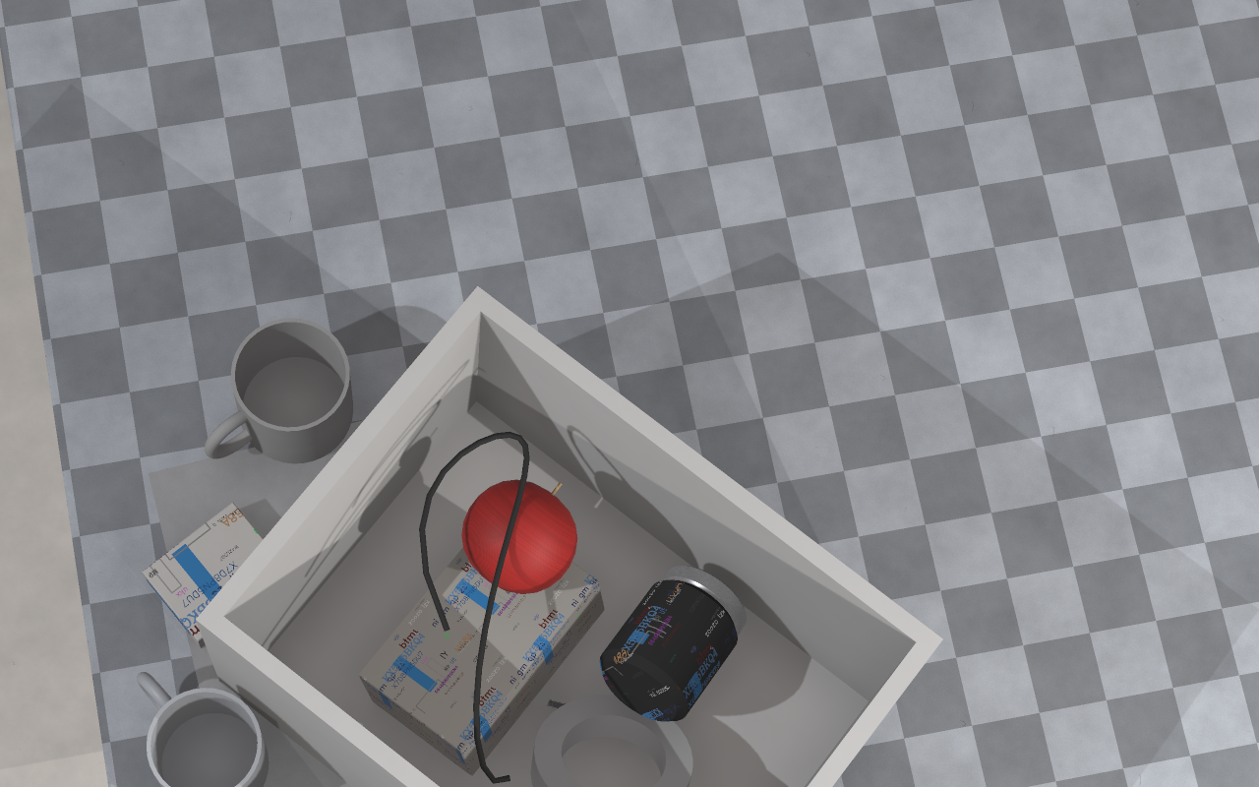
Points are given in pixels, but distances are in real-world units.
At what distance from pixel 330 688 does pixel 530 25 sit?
0.556 meters

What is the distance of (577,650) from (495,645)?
0.100 metres

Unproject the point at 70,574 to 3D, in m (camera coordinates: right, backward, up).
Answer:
(-0.602, -3.021, -0.194)

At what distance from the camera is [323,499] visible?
6.202 feet

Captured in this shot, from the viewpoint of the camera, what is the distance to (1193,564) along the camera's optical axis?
2145 millimetres

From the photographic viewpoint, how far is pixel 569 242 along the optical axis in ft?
7.174

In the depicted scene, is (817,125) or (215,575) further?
(817,125)

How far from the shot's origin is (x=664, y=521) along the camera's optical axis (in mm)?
2064

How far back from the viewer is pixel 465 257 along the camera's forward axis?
2178 mm

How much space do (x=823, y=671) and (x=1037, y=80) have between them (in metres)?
0.518

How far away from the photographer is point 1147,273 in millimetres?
2211

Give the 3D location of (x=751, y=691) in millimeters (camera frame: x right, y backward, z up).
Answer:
(91, -2091, -222)

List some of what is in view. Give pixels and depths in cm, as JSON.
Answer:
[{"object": "mug", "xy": [204, 739], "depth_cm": 205.2}]

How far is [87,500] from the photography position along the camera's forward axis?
6.898 feet

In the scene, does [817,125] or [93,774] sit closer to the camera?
[817,125]

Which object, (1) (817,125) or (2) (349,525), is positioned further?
(1) (817,125)

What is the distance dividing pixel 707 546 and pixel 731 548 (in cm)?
4.1

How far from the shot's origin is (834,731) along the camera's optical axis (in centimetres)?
208.6
